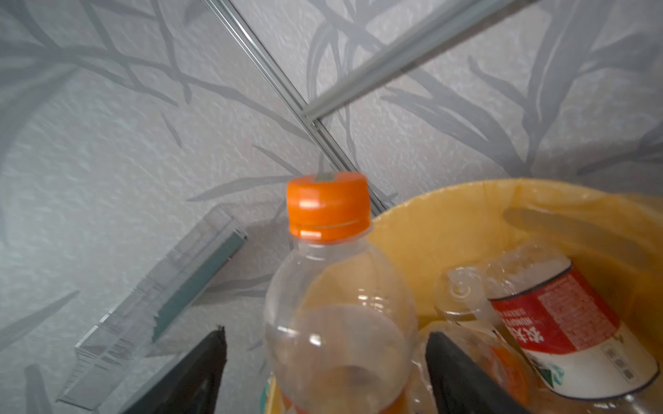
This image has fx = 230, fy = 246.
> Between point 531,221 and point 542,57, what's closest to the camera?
point 531,221
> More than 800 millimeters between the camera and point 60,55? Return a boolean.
false
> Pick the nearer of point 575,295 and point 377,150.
It's point 575,295.
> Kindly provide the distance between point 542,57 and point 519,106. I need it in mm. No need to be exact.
approx 58 millimeters
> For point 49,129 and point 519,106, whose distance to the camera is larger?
Point 49,129 is the more distant one.
